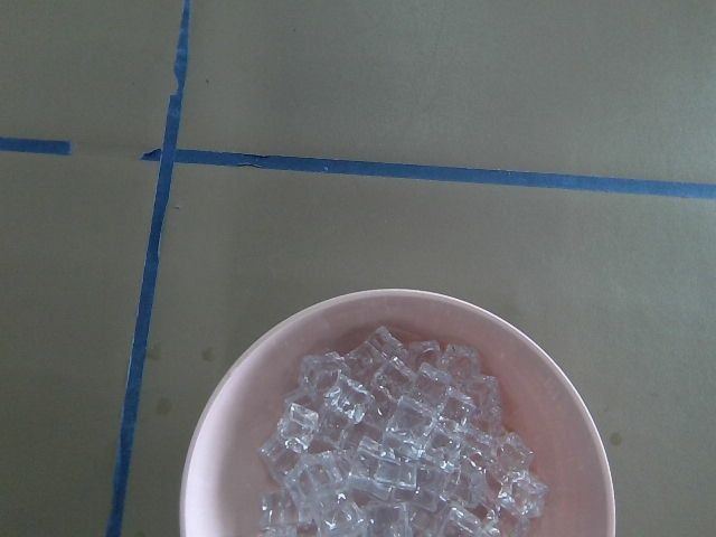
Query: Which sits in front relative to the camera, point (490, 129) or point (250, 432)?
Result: Point (250, 432).
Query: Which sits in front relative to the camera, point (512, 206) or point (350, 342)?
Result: Point (350, 342).
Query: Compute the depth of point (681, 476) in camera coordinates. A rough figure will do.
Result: Approximately 33 centimetres.
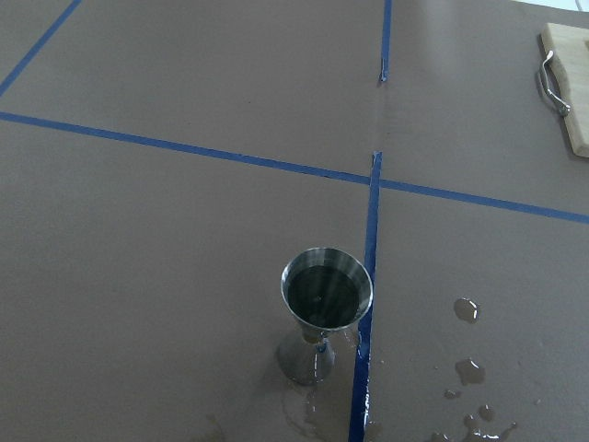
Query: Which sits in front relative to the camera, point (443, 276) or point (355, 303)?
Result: Point (355, 303).
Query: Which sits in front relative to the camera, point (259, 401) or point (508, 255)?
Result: Point (259, 401).
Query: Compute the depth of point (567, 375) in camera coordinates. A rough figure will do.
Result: Approximately 32 centimetres.
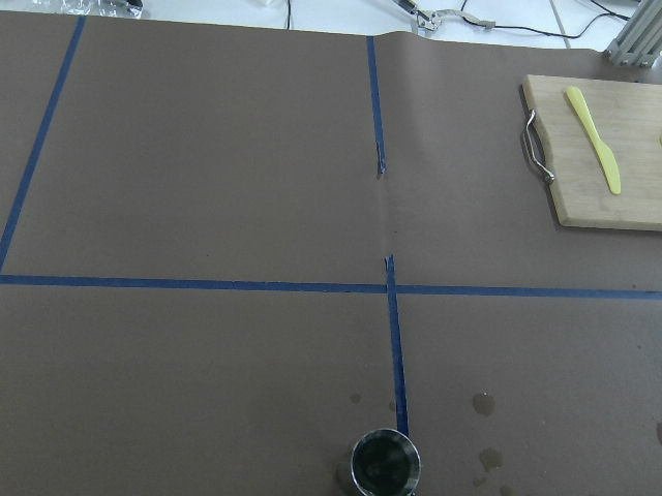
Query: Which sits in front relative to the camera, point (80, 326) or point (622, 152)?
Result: Point (80, 326).
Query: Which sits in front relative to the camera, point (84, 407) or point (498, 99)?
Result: Point (84, 407).
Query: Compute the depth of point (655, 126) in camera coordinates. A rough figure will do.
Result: Approximately 64 centimetres.
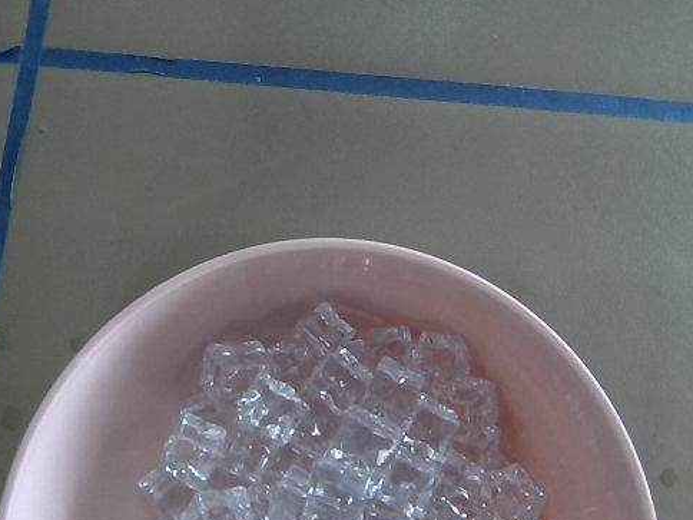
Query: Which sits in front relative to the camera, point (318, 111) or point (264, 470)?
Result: Point (264, 470).
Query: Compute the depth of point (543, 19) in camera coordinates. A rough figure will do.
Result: Approximately 33 centimetres.
